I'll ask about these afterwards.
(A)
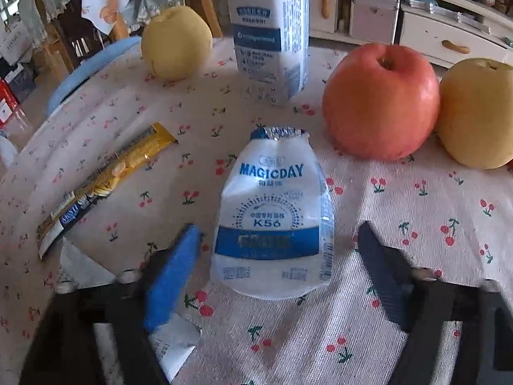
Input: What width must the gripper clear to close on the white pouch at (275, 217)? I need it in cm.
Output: 5.6
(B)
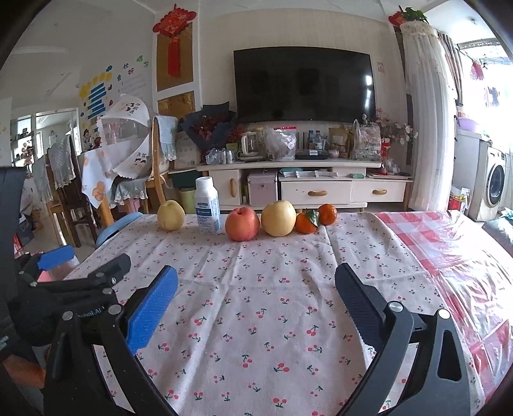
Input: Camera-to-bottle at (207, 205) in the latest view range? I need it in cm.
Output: 44.3
